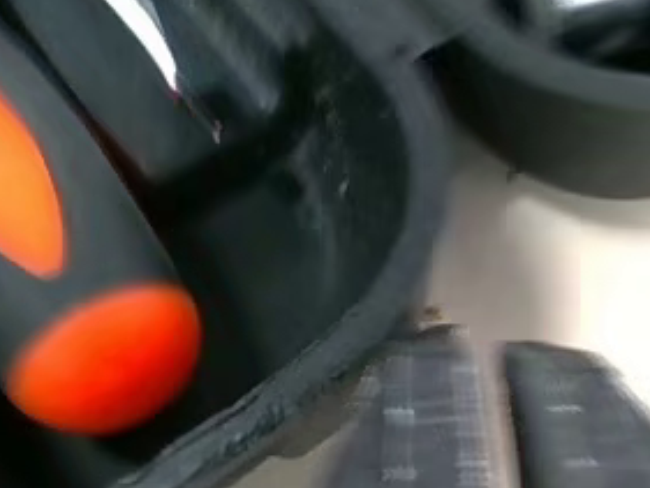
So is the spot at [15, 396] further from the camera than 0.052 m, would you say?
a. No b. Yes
b.
